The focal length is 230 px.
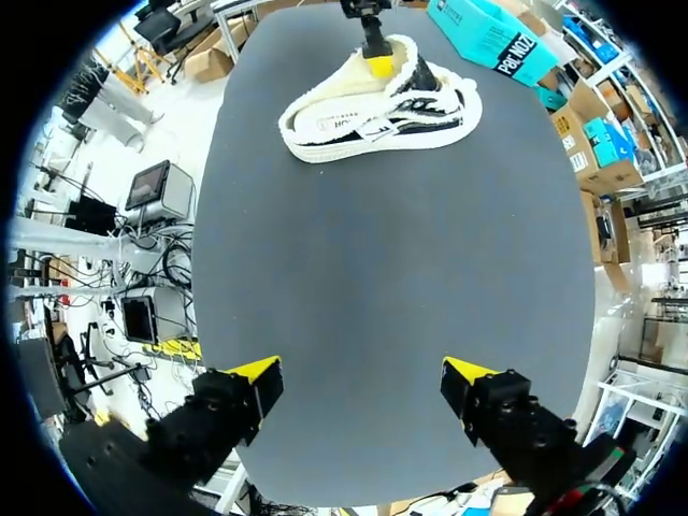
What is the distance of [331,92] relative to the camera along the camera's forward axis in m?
0.20

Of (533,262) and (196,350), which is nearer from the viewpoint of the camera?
(533,262)

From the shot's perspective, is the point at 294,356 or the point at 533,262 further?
the point at 533,262

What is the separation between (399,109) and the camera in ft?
0.63

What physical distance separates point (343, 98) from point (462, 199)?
0.19 metres

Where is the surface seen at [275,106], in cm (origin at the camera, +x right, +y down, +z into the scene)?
(-11.6, -23.4, 23.7)

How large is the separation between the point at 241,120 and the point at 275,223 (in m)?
0.18

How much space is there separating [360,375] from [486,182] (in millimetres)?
295

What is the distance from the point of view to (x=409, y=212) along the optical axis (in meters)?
0.24

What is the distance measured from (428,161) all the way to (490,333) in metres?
0.23

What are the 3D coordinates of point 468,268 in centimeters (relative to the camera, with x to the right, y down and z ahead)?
(13.1, -0.7, 24.7)

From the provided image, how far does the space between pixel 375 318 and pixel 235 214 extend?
19.9 cm

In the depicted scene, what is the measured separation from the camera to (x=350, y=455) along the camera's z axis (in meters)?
0.23

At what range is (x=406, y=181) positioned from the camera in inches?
9.68

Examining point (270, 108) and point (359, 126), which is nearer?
point (359, 126)

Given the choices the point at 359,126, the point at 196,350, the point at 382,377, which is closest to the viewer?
the point at 359,126

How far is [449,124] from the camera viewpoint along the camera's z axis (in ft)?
0.70

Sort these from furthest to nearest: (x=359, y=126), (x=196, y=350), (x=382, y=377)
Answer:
(x=196, y=350) → (x=382, y=377) → (x=359, y=126)

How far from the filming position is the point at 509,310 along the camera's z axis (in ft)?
0.82

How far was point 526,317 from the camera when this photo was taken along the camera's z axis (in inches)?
9.97

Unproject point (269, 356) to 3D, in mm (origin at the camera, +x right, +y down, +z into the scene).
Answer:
(-99, 92, 227)

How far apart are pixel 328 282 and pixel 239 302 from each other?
0.10 metres

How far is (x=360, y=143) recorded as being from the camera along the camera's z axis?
22.9cm
